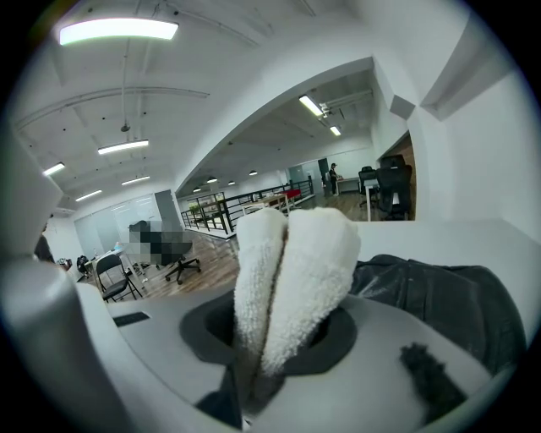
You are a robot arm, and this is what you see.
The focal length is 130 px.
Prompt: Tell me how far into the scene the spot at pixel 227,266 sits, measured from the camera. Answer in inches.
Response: 74 inches.

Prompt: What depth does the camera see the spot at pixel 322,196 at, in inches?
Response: 214 inches.

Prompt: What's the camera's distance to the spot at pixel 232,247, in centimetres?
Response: 262 centimetres.

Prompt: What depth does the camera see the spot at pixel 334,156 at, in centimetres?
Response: 501 centimetres.

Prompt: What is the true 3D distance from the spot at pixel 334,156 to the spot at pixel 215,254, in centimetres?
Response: 585 centimetres.

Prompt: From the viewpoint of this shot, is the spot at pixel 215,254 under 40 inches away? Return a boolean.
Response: False

